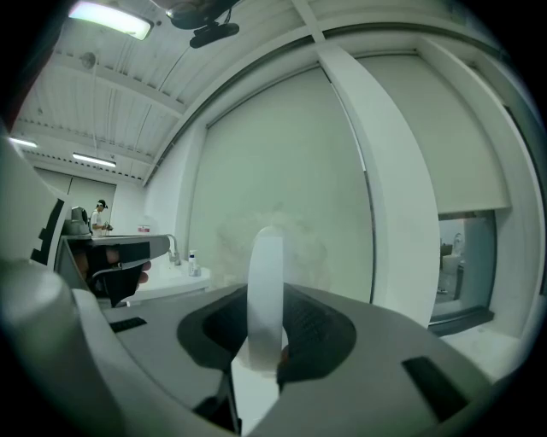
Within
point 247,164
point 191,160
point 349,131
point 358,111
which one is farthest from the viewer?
point 191,160

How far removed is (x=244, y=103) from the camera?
46.53 inches

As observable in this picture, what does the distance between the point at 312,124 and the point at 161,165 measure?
3.027 meters

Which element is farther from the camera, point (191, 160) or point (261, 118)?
point (191, 160)

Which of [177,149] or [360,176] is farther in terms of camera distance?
[177,149]

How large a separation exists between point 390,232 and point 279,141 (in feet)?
2.750

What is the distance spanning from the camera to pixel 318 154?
67.9 centimetres

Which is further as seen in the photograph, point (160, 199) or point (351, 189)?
point (160, 199)

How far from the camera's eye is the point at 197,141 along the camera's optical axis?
1397 mm

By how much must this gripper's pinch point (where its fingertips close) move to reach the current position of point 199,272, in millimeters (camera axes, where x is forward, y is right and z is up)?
(624, -465, -297)

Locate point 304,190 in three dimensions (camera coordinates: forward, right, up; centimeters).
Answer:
(69.3, 17.1, 15.0)

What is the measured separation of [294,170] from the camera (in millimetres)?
743

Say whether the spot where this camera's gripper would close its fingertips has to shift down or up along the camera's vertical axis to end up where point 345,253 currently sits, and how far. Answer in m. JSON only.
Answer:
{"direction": "down", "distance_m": 0.113}

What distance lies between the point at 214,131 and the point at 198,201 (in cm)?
93.1

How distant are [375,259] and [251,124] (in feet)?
4.432

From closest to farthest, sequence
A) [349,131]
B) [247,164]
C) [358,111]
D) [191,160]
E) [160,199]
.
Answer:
[358,111] → [349,131] → [247,164] → [191,160] → [160,199]

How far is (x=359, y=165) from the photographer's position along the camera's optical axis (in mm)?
562

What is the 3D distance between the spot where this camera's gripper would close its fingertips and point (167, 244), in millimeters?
144

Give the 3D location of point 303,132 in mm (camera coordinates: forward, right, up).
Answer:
(746, 198, 558)

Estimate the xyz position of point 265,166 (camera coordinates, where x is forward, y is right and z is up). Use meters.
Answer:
(0.860, -0.056, 0.361)

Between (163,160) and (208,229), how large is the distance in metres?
2.412

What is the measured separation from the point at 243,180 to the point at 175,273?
0.866 m

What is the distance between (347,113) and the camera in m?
0.598

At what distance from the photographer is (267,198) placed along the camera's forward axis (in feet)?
2.647

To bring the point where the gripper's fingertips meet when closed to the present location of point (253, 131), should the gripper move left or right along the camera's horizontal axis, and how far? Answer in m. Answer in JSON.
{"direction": "left", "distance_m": 0.166}

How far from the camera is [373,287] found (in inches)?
17.54

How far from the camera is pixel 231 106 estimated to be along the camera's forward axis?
125.3cm
